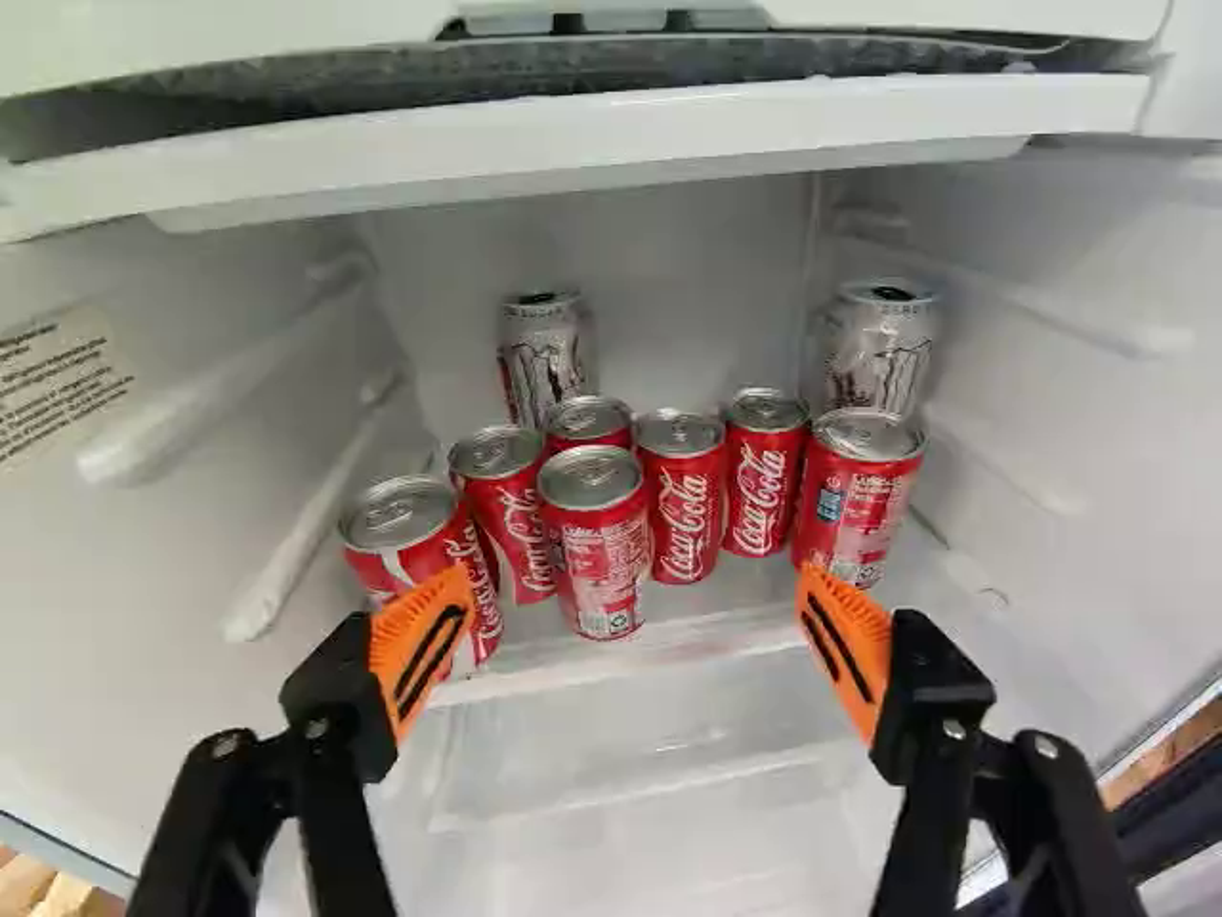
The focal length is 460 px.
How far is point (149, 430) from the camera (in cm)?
15.9
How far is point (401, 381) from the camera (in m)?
0.390
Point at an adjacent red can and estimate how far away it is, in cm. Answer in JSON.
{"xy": [764, 482], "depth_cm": 27.4}
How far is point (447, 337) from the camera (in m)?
0.401
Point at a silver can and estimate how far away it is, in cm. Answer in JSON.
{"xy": [543, 369], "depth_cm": 31.4}
